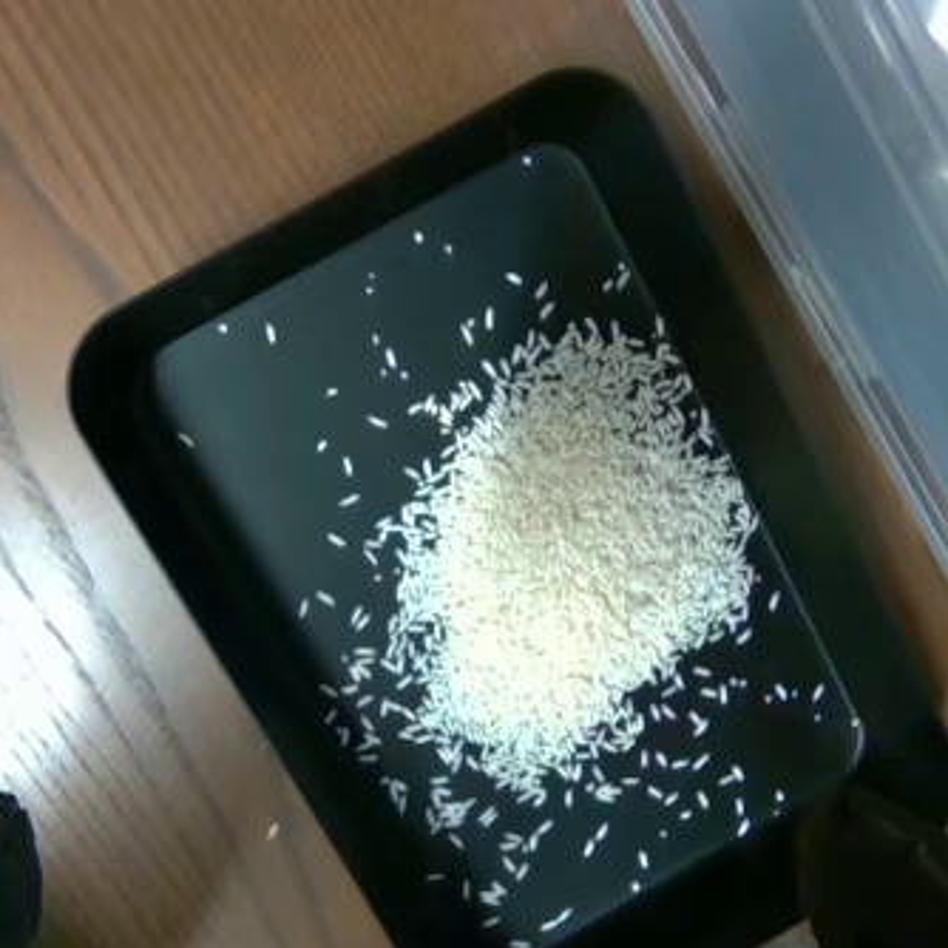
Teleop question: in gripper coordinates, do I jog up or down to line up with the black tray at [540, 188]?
up
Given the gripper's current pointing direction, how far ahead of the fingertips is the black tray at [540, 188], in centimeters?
about 24.5 cm
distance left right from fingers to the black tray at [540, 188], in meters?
right by 0.042 m
